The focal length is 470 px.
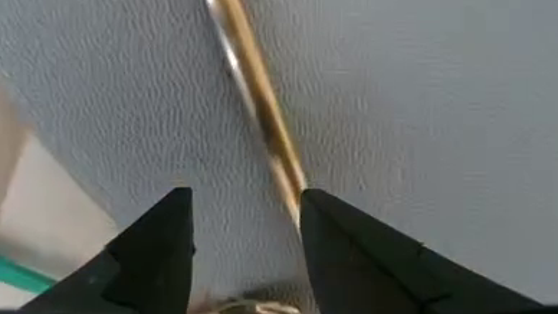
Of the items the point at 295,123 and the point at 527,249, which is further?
the point at 527,249

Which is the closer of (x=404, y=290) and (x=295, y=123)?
(x=404, y=290)

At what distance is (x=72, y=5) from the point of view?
0.105 meters

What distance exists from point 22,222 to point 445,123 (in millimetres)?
116

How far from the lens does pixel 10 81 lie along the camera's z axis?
107mm

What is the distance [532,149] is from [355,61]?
0.055m

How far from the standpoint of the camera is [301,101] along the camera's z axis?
0.400 feet

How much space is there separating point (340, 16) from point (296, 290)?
0.243 feet

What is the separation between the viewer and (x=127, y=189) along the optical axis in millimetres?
119

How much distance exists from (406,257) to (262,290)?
0.210 feet

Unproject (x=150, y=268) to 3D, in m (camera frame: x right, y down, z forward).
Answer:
(-0.019, 0.016, 0.066)

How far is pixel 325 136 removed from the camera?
12.5 cm

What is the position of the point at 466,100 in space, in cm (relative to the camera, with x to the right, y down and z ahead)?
(4.8, -1.5, 13.0)

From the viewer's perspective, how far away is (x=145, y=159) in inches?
4.62

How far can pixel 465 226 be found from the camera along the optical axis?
0.458 ft

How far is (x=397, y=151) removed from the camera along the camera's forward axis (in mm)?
130

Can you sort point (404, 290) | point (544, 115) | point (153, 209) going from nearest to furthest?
1. point (404, 290)
2. point (153, 209)
3. point (544, 115)

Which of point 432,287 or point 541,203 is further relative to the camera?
point 541,203

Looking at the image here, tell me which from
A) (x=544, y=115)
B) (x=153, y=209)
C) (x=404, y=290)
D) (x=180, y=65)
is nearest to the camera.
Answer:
(x=404, y=290)

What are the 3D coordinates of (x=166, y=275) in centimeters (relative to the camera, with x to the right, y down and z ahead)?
(-1.7, 1.8, 6.8)

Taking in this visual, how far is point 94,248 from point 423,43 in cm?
10.2

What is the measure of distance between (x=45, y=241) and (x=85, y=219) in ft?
0.042

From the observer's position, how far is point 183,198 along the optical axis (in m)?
0.097
